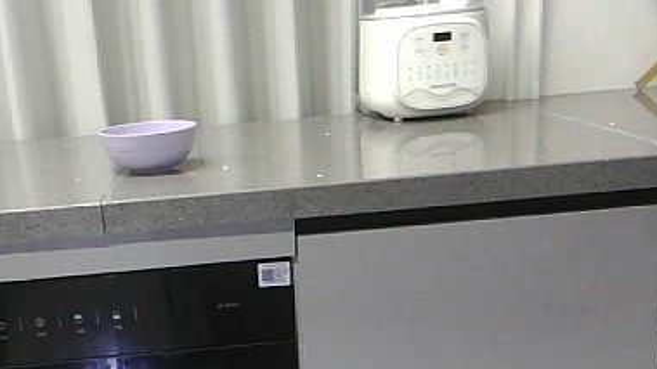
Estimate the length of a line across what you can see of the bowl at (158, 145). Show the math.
Real size ≈ 11.6 cm
Opposite edges: (108, 152), (194, 141)
Apparent size = √((194 − 108)² + (152 − 141)²) = 87 px
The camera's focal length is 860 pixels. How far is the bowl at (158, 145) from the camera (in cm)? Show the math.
Depth = focal length × real size ÷ apparent size = 860 × 11.6 ÷ 87 = 114.7 cm
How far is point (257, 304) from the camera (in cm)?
108.1
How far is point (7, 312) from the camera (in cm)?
106.8
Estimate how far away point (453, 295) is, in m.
1.085
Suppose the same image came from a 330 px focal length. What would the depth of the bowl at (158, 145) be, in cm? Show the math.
Depth = focal length × real size ÷ apparent size = 330 × 11.6 ÷ 87 = 44.0 cm
